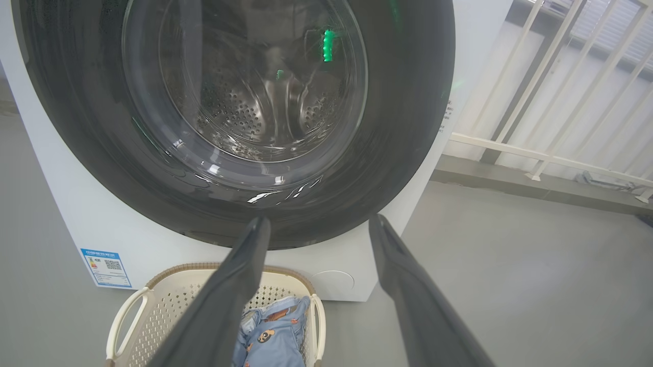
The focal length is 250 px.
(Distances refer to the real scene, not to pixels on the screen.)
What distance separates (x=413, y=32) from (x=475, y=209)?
1036 mm

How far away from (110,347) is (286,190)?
0.305m

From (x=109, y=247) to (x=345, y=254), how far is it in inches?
16.43

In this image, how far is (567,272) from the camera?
0.822 meters

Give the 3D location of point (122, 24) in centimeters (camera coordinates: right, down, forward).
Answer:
(-22.0, -16.3, 25.9)

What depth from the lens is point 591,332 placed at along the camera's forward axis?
2.066ft

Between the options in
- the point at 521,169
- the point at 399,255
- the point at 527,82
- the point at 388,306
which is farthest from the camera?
the point at 521,169

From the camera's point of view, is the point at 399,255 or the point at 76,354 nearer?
the point at 399,255

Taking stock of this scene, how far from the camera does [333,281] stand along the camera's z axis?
52.7 centimetres

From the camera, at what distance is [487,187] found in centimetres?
128.0

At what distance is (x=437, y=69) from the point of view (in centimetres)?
26.9

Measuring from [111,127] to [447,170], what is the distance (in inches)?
51.75

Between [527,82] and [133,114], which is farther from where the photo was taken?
[527,82]

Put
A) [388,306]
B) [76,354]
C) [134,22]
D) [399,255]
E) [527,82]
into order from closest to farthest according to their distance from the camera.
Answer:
[399,255] < [134,22] < [76,354] < [388,306] < [527,82]

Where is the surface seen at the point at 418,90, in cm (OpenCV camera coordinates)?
(10.6, -9.8, 28.6)

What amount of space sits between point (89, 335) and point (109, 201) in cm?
27.0

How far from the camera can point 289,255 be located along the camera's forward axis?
1.546 ft

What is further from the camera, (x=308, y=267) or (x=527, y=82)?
(x=527, y=82)

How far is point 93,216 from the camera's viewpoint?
38.3 cm

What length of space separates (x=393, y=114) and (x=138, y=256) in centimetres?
48.8

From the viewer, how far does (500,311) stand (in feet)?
2.119

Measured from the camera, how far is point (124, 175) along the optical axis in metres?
0.325

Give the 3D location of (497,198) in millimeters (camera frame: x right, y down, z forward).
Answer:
(832, 111, 1204)
